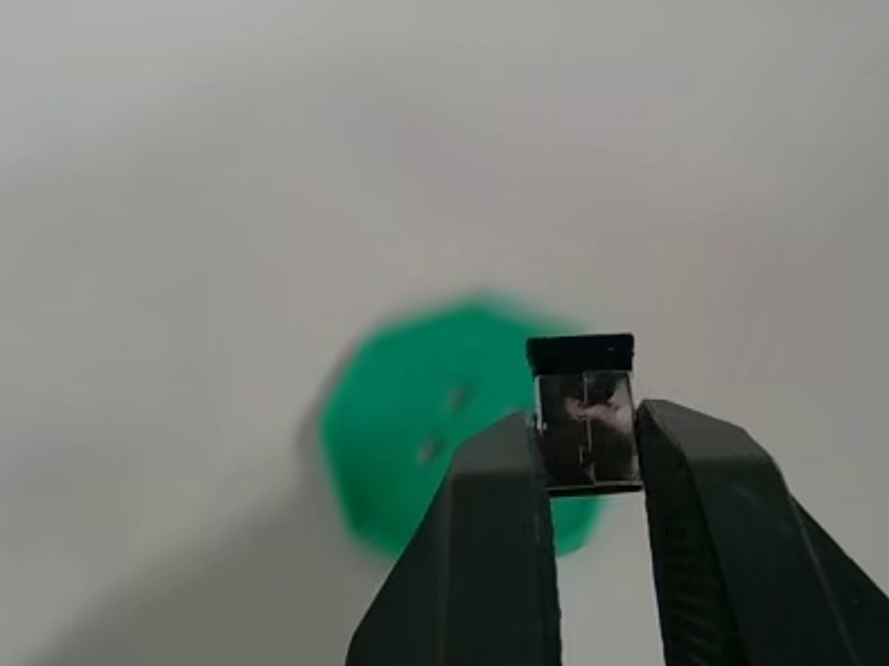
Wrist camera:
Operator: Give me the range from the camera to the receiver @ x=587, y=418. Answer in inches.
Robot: 4.0 inches, roughly.
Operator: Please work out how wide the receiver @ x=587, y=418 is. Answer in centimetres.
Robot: Roughly 1.1 centimetres.
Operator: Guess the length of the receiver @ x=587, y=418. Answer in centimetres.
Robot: Probably 1.9 centimetres.
